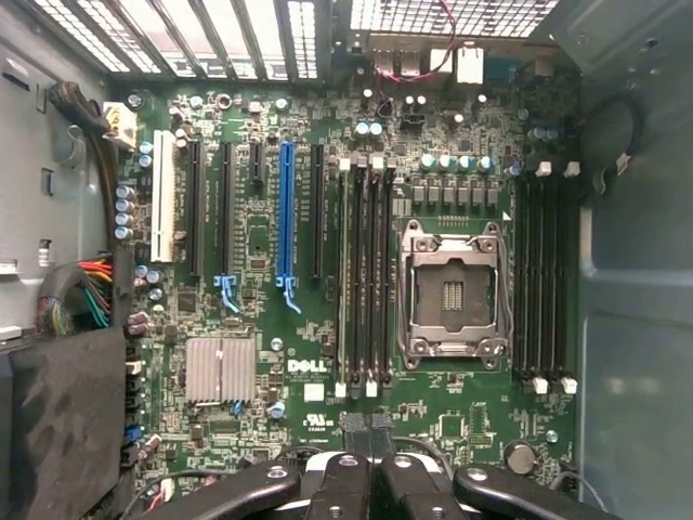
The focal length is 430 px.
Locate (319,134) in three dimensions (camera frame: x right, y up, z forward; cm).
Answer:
(-1.8, 9.1, 29.7)

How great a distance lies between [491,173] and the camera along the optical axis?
0.990ft

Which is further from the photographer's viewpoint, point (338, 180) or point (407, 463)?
point (338, 180)

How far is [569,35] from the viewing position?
0.798 feet

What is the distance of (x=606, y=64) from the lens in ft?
0.791

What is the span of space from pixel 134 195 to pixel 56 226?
0.060m

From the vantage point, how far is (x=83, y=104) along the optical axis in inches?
9.46

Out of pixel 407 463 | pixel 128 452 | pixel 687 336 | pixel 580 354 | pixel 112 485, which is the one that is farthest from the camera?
pixel 580 354

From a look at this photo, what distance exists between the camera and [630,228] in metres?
0.259

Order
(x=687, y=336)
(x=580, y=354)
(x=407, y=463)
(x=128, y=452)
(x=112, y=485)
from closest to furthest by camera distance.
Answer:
(x=407, y=463) < (x=687, y=336) < (x=112, y=485) < (x=128, y=452) < (x=580, y=354)

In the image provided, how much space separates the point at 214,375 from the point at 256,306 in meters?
0.053

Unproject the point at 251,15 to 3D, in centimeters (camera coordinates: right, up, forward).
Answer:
(-4.8, 12.8, 21.7)

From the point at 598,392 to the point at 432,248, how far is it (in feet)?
0.478

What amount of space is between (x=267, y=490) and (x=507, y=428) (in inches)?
10.46

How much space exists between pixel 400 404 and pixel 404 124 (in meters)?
0.195

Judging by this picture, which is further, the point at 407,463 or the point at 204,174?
the point at 204,174

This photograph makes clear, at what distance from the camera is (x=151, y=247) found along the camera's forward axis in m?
0.287

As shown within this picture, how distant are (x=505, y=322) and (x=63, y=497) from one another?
0.278m

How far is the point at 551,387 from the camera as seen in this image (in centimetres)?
28.6

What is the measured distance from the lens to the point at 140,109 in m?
0.291

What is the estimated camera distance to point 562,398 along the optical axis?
303mm

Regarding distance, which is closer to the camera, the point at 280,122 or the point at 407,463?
the point at 407,463

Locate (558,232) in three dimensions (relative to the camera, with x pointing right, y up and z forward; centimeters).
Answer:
(15.2, 2.3, 30.2)
